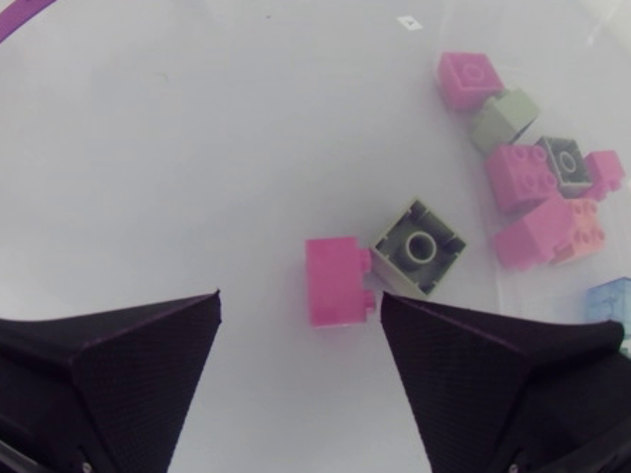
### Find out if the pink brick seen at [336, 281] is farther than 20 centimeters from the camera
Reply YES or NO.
NO

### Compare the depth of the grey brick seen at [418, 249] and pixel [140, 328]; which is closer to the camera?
pixel [140, 328]

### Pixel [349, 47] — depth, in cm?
18.8

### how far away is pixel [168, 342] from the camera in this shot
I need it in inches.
2.9

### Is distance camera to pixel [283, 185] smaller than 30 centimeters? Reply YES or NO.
YES

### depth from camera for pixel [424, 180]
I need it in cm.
15.8

